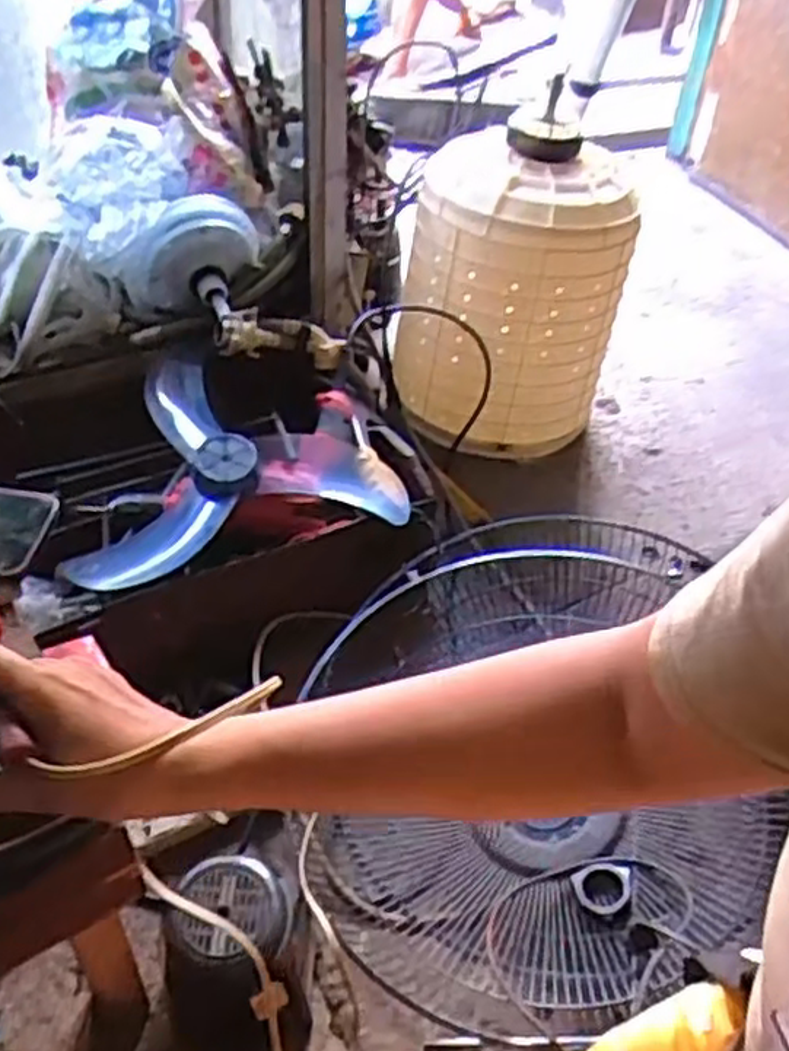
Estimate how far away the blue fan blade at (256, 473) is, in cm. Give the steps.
Edges: (56, 576), (409, 493)
Physical size: about 38.1 cm
Apparent size = sqrt((409 - 56)^2 + (576 - 493)^2) = 363 px
Focal length: about 930 px
Distance = focal length * physical size / apparent size = 930 * 38.1 / 363 = 97.6 cm
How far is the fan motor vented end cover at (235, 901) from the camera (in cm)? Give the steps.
Edges: (170, 924), (292, 923)
Physical size: about 8.9 cm
Apparent size = sqrt((292 - 170)^2 + (924 - 923)^2) = 122 px
Distance = focal length * physical size / apparent size = 930 * 8.9 / 122 = 67.8 cm
